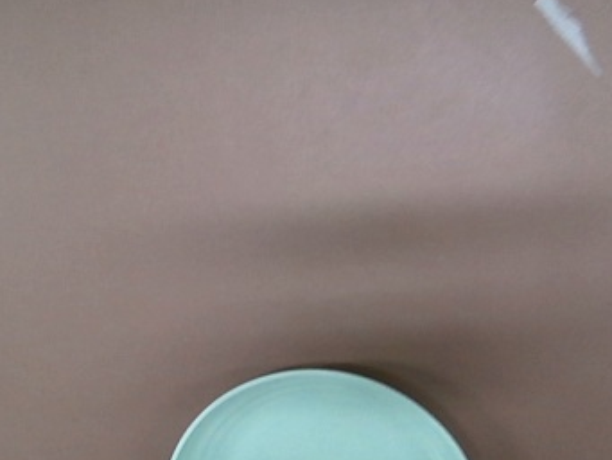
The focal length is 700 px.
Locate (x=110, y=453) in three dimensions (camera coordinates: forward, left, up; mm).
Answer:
(461, 129, -149)

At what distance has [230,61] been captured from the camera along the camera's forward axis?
1.363ft

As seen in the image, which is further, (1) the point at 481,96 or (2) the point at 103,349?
(2) the point at 103,349

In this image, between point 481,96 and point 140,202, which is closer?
point 481,96

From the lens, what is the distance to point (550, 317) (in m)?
0.40

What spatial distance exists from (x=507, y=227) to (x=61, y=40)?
0.950 feet

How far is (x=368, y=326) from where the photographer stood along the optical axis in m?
0.42

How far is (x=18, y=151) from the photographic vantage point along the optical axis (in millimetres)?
445

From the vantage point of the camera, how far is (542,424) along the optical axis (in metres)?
0.41

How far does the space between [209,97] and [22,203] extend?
5.52 inches

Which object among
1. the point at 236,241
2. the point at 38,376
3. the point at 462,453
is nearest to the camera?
the point at 462,453

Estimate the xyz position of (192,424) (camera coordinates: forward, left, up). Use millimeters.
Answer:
(419, 68, -118)

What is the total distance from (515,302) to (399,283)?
7.0 cm

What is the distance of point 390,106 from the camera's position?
0.40 m

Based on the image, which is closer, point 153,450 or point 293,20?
point 293,20

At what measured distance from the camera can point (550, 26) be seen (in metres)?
0.38

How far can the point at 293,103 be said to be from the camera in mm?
412

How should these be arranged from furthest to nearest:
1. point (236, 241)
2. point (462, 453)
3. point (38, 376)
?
point (38, 376)
point (236, 241)
point (462, 453)

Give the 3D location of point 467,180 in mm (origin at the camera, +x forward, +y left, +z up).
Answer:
(401, -94, 28)

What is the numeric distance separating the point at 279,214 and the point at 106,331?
137mm

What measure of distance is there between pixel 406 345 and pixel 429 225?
75 mm

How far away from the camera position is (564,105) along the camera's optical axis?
38.6cm

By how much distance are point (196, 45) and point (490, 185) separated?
0.19m
